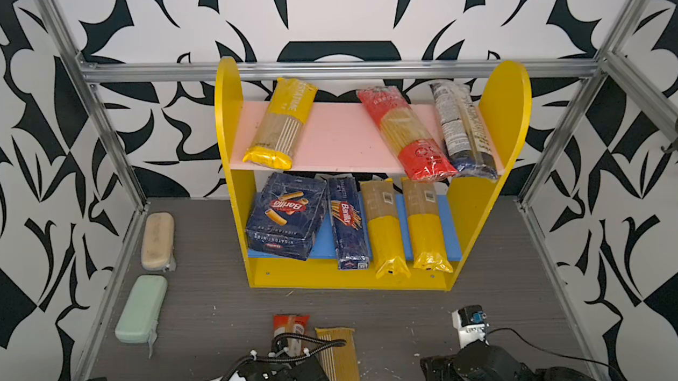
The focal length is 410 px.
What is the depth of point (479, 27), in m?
0.89
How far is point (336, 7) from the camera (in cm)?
86.3
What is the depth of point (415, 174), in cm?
66.9
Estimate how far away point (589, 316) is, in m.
1.01
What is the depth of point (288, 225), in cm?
90.0
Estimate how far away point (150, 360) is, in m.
0.91
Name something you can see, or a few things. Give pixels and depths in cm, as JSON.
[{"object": "blue Barilla pasta box", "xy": [284, 215], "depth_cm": 91.7}, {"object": "blue Barilla spaghetti bag", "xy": [350, 227], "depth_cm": 92.7}, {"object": "yellow spaghetti bag with barcode", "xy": [420, 195], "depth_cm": 100.4}, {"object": "plain yellow spaghetti bag", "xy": [381, 201], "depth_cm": 99.1}, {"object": "beige zipper case", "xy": [159, 246], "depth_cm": 107.3}, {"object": "yellow wooden shelf unit", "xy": [343, 215], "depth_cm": 94.4}]
